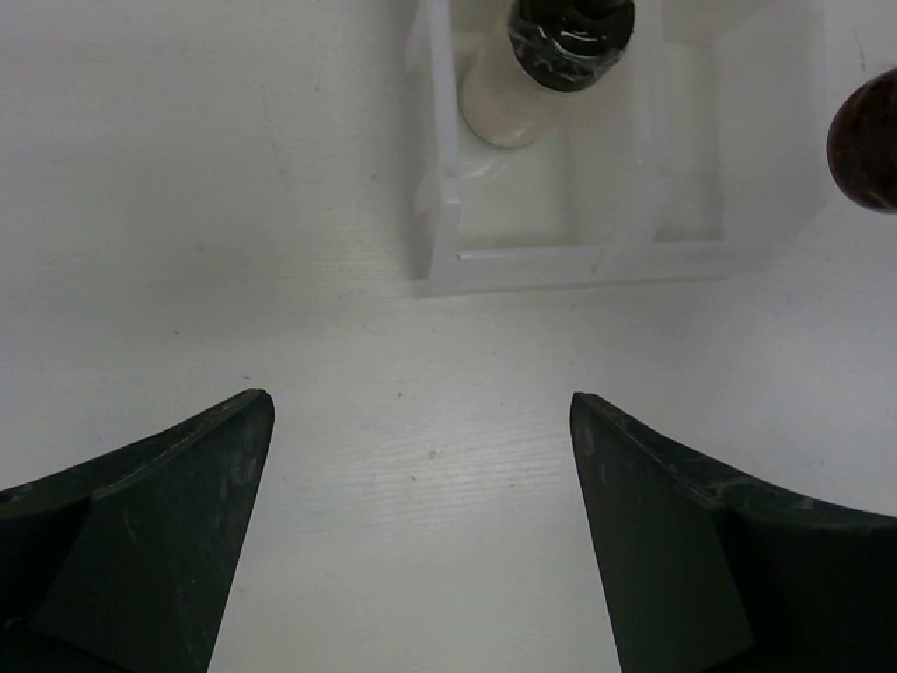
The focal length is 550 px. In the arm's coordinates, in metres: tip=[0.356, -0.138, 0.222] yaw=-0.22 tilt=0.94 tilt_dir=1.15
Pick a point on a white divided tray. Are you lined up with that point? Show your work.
White divided tray: pixel (683, 167)
Where the gripper would land if lowered vertically: (348, 376)
Offset right in the image ≈ 0.236 m
Offset up in the image ≈ 0.147 m
Image right, in the arm's axes = (cos(yaw), sin(yaw)) = (cos(-0.22), sin(-0.22)) = (0.976, -0.218)
Image up, in the arm's axes = (-sin(yaw), cos(yaw)) = (0.218, 0.976)
Move = offset right * image right + offset up * image up = 0.236 * (0.976, -0.218) + 0.147 * (0.218, 0.976) = (0.262, 0.092) m
Target = tip + move = (0.356, -0.138) + (0.262, 0.092) = (0.618, -0.046) m
Distance to move = sqrt(0.262^2 + 0.092^2) = 0.278 m
Lined up (within 0.02 m)? 0.278 >= 0.02, so no
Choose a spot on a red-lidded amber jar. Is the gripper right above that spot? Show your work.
Red-lidded amber jar: pixel (864, 126)
Where the gripper would land if lowered vertically: (348, 376)
Offset right in the image ≈ 0.212 m
Offset up in the image ≈ 0.115 m
Image right, in the arm's axes = (cos(yaw), sin(yaw)) = (cos(-0.22), sin(-0.22)) = (0.976, -0.218)
Image up, in the arm's axes = (-sin(yaw), cos(yaw)) = (0.218, 0.976)
Move = offset right * image right + offset up * image up = 0.212 * (0.976, -0.218) + 0.115 * (0.218, 0.976) = (0.232, 0.066) m
Target = tip + move = (0.356, -0.138) + (0.232, 0.066) = (0.588, -0.072) m
Distance to move = sqrt(0.232^2 + 0.066^2) = 0.241 m
Lined up (within 0.02 m)? 0.241 >= 0.02, so no
